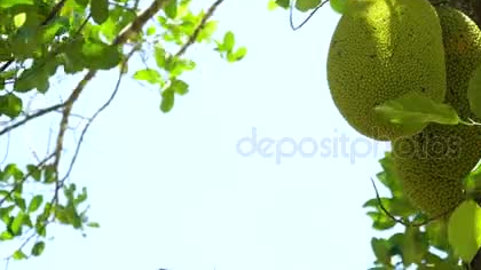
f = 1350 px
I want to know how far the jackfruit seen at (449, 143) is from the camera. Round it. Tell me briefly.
Approximately 2.4m.
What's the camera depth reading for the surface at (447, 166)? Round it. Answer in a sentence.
The surface at (447, 166) sits about 2.4m away.
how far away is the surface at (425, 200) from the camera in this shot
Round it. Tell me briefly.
Approximately 2.4m.
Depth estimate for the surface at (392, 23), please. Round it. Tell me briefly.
2.4m, roughly.
